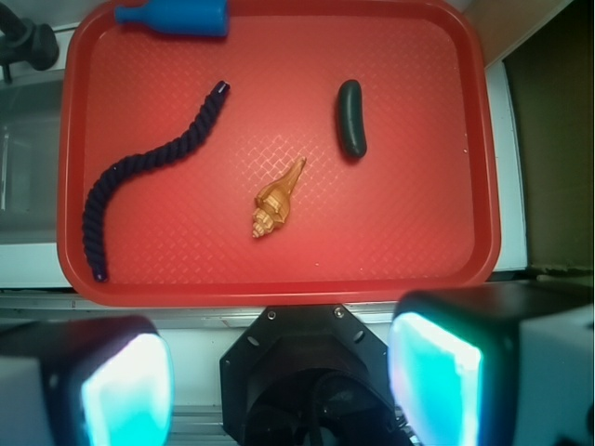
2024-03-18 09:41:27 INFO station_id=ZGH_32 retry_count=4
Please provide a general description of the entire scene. A red tray holds a dark twisted rope-like item, a golden-tan seashell, a dark green elongated object and a blue bottle-shaped object. The tray rests on a pale surface beside a grey basin-like area on the left. Black gripper parts with brightly glowing cyan areas appear along the bottom of the view.
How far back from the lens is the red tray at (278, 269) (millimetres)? about 281 millimetres
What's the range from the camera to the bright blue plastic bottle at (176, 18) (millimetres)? about 270 millimetres
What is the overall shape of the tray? Rectangular with rounded corners
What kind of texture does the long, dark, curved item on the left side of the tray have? A twisted, ridged texture
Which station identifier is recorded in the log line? ZGH_32
